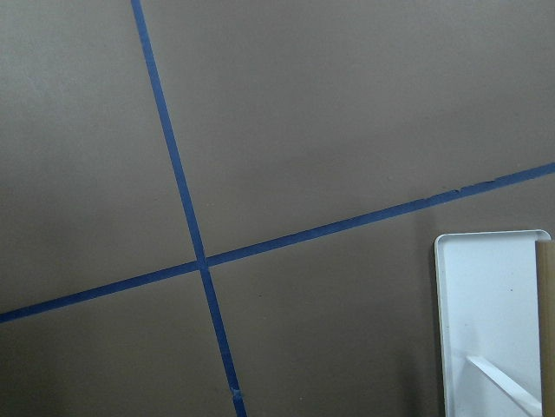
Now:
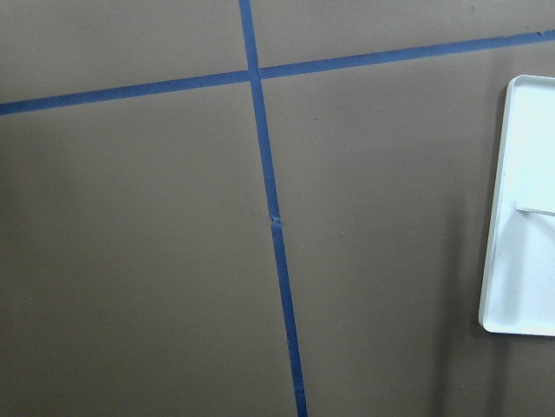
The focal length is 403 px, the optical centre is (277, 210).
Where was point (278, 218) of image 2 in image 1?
[238, 390]
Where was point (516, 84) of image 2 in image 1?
[441, 242]
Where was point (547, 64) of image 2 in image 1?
[470, 218]
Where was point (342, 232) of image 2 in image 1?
[300, 398]
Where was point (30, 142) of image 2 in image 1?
[24, 342]
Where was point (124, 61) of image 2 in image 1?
[94, 266]
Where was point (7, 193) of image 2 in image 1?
[7, 388]
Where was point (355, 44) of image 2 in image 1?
[287, 226]
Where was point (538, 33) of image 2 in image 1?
[456, 190]
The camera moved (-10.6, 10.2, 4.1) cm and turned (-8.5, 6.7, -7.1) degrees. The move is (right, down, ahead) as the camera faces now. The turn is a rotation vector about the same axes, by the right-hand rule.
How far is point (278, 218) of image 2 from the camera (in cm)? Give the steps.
In image 1: (238, 390)
Lens distortion: small
With the camera's turn undone = (238, 390) rotated by (8.5, -6.7, 7.1) degrees = (175, 317)
Disparity in x = 175 - 278 = -103 px
Pixels from centre = 175 - 277 = -102 px
Depth = (focal length * move right - pixels from centre * move ahead) / disparity = (403 * (-10.6) - (-102) * 4.1) / (-103) = (-4271.8 - (-418.2)) / (-103) = -3853.6 / (-103) = 37.4 cm
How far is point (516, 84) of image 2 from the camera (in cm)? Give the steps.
In image 1: (441, 242)
Lens distortion: small
With the camera's turn undone = (441, 242) rotated by (8.5, -6.7, 7.1) degrees = (387, 198)
Disparity in x = 387 - 516 = -129 px
Pixels from centre = 387 - 277 = 110 px
Depth = (focal length * move right - pixels from centre * move ahead) / disparity = (403 * (-10.6) - 110 * 4.1) / (-129) = (-4271.8 - 451) / (-129) = -4722.8 / (-129) = 36.6 cm
